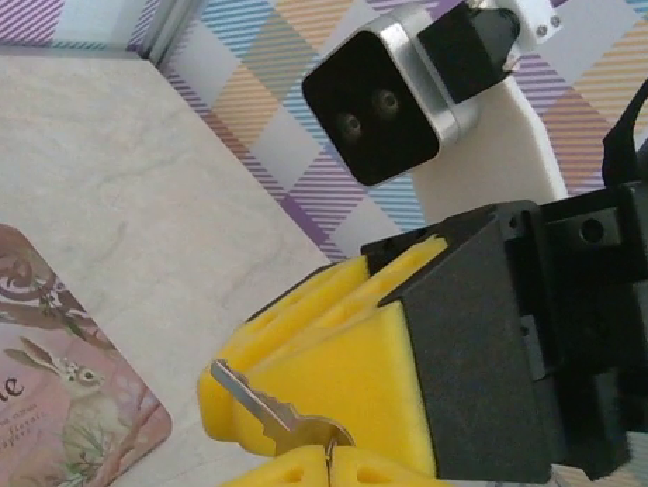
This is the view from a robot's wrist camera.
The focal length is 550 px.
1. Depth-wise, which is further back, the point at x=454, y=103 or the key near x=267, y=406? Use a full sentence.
Between the point at x=454, y=103 and the key near x=267, y=406, the greater distance from the camera belongs to the point at x=454, y=103.
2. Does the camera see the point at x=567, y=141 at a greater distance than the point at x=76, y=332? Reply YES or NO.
YES
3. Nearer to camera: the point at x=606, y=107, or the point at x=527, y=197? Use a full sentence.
Out of the point at x=606, y=107 and the point at x=527, y=197, closest to the camera is the point at x=527, y=197.
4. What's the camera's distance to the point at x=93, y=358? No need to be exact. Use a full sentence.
The z-distance from the camera to the point at x=93, y=358 is 33 centimetres.
